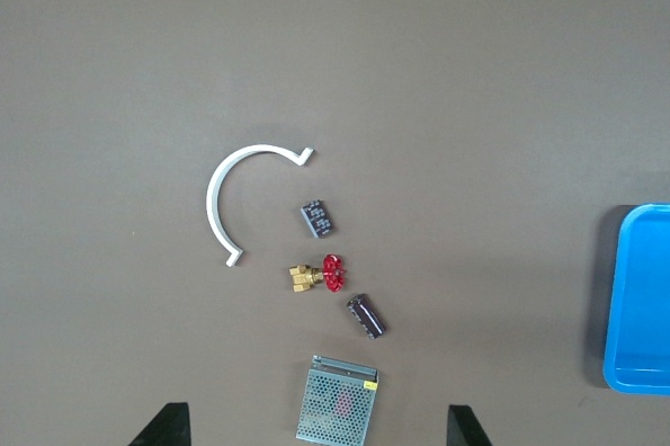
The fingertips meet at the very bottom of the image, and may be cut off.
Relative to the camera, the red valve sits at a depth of 0.59m.
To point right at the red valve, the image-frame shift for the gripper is up.
